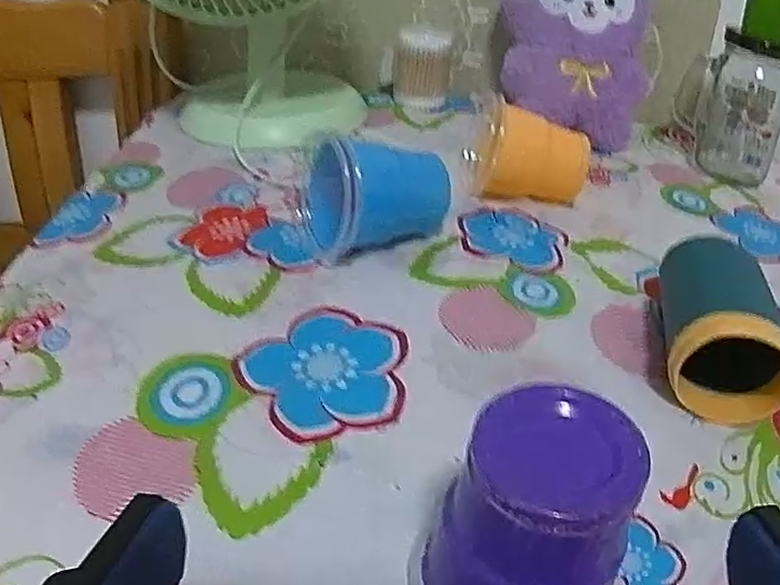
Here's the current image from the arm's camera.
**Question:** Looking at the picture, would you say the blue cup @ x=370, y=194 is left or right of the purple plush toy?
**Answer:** left

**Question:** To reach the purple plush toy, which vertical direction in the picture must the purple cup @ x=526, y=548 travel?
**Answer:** up

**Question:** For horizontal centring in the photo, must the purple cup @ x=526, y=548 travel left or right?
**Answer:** left

